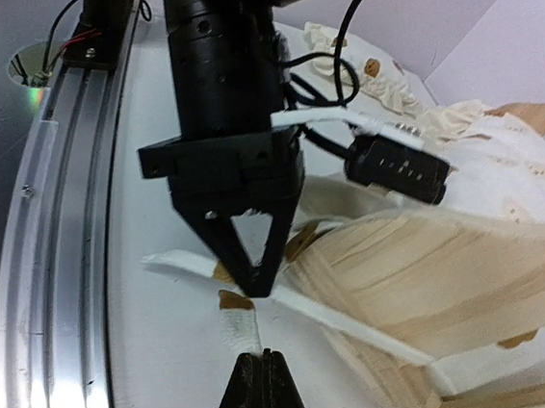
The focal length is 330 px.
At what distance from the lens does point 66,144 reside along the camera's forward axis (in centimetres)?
27.5

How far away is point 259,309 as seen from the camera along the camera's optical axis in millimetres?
290

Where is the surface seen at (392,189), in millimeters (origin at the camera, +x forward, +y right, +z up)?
(153, 58, 7)

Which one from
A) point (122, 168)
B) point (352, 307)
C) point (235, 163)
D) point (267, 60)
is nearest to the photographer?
point (235, 163)

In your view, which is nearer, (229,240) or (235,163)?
(235,163)

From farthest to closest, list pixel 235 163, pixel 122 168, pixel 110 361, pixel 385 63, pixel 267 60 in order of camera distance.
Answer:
pixel 385 63 > pixel 122 168 > pixel 110 361 > pixel 267 60 > pixel 235 163

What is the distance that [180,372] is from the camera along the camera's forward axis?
0.764 ft

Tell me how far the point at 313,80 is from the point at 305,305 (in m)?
0.437

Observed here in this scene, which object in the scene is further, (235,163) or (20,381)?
(20,381)

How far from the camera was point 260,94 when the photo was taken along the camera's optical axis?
0.147m

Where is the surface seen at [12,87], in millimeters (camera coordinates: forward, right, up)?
(273, -288, 130)

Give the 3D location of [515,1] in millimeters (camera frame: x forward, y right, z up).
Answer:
(553, 602, 490)

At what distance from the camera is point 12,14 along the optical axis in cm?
31.9

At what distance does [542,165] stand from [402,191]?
27.8 centimetres

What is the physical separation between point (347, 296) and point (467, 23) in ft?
2.810

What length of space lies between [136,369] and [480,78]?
89.2cm

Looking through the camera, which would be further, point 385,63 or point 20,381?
point 385,63

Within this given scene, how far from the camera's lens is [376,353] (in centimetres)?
18.1

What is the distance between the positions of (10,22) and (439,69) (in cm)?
97.4

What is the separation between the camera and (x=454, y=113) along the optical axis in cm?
43.8

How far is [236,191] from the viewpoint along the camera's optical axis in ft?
0.502

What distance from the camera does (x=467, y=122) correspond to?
0.412 m

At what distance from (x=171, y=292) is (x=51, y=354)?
4.50 inches
